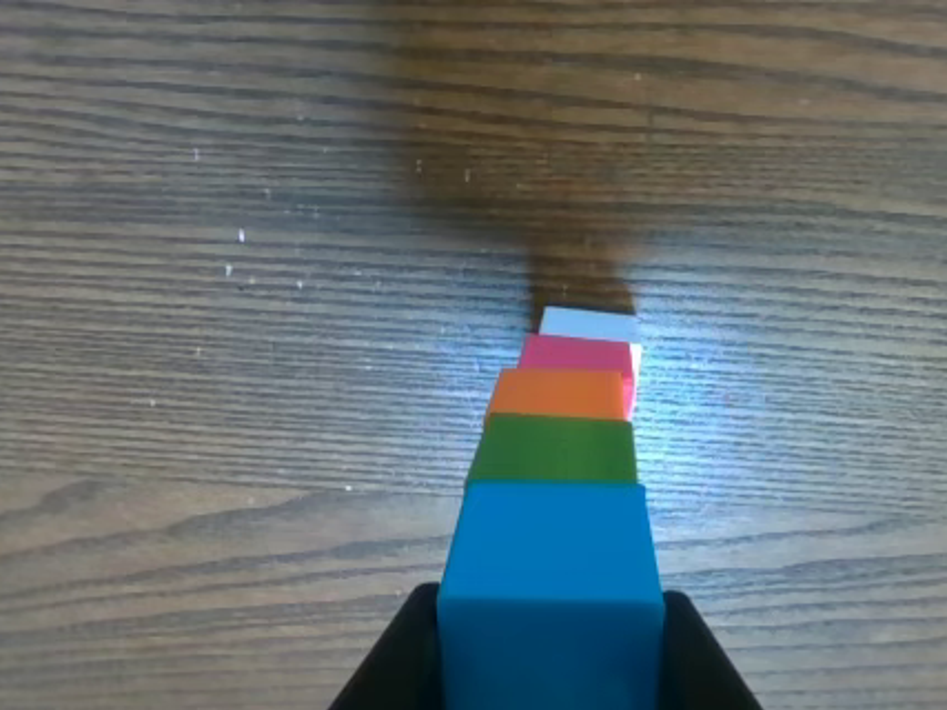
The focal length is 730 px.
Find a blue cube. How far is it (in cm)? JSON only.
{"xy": [548, 591], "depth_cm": 8.4}
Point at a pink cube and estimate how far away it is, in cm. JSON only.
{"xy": [548, 351], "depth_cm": 17.0}
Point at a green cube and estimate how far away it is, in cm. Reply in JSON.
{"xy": [535, 447], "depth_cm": 11.6}
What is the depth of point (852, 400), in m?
0.209
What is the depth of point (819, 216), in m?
0.190
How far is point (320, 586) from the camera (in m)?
0.245
